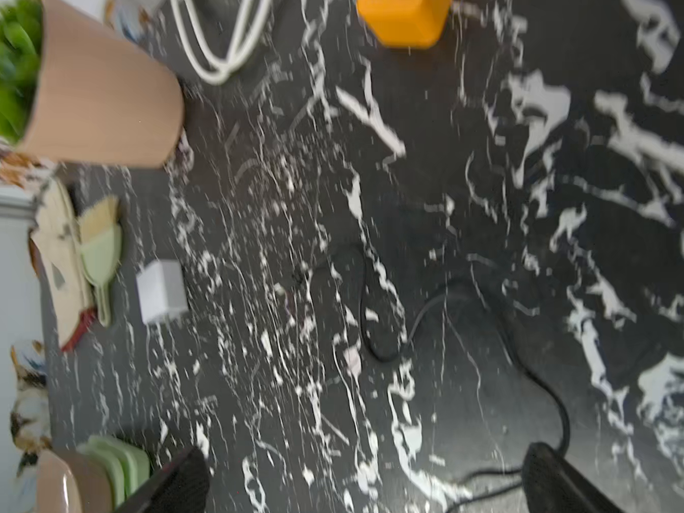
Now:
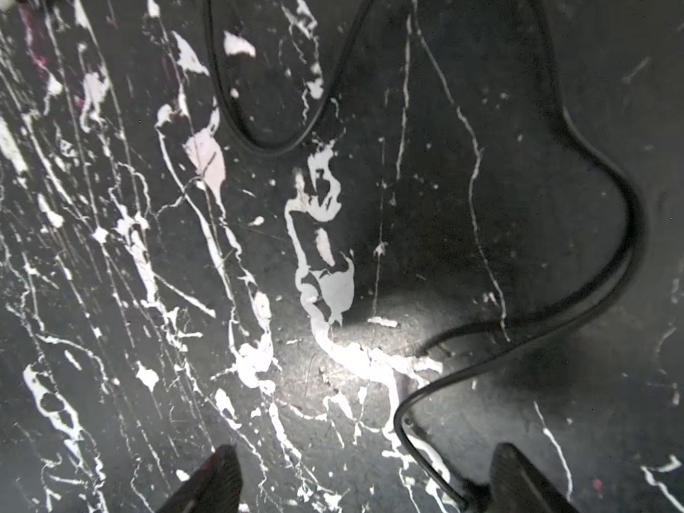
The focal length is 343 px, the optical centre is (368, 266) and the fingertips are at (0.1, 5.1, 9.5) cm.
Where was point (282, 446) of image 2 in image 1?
out of view
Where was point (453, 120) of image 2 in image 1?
[465, 358]
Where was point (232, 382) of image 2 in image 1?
[354, 487]
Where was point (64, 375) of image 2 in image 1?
[264, 467]
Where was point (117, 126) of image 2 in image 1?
[315, 341]
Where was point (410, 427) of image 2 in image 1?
out of view
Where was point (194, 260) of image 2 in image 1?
[342, 410]
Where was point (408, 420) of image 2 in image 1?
out of view
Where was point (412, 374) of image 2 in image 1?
[454, 497]
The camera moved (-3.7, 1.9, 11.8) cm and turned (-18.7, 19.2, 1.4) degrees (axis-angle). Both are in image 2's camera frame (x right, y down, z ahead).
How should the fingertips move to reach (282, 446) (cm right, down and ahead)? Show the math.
Match in image 1: out of view, so can't triangulate
Estimated depth: about 14.4 cm
Right of the camera: about -3.6 cm
Down from the camera: about 7.1 cm
From the fingertips = (right, down, depth) - fingertips = (-3.6, 7.1, 14.4) - (0.1, 5.1, 9.5) = (-3.7, 2.0, 4.9) cm
Between the fingers? no
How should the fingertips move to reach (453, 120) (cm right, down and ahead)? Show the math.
Match in image 1: (465, 358)
Lens distortion: small, but non-square pixels can throw off triangulation
Estimated depth: about 9.6 cm
Right of the camera: about 2.4 cm
Down from the camera: about -3.8 cm
From the fingertips = (right, down, depth) - fingertips = (2.4, -3.8, 9.6) - (0.1, 5.1, 9.5) = (2.3, -8.9, 0.1) cm
Between the fingers? no
